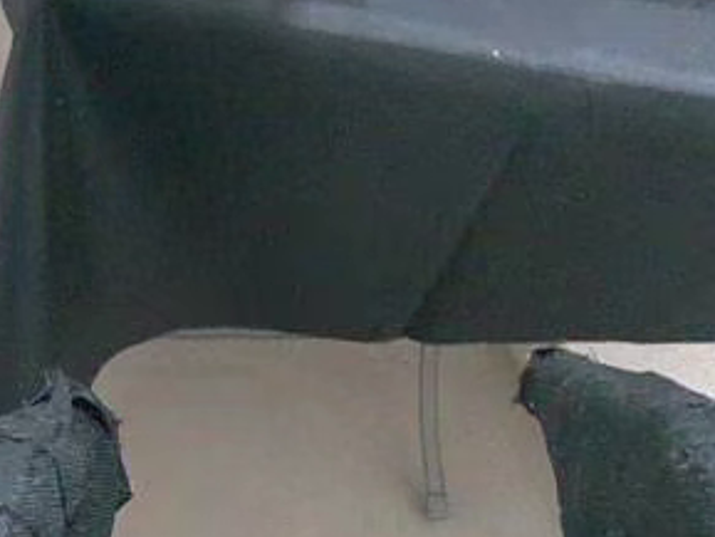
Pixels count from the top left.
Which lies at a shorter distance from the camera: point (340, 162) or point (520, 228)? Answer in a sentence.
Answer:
Of point (340, 162) and point (520, 228), the lower depth value goes to point (340, 162).
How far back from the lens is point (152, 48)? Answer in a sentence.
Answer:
The z-distance from the camera to point (152, 48) is 0.280 meters.
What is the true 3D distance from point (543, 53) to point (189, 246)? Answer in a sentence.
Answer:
Measured point to point, point (543, 53) and point (189, 246) are 0.139 meters apart.
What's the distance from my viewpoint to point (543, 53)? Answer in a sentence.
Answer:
Relative to the camera, point (543, 53) sits at a depth of 0.357 meters.
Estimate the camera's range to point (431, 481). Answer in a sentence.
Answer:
Point (431, 481) appears at a camera distance of 1.102 meters.
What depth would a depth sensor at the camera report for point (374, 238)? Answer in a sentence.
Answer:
Seen from the camera, point (374, 238) lies at a depth of 0.364 meters.
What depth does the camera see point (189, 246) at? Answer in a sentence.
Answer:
The distance between the lens and point (189, 246) is 0.334 meters.
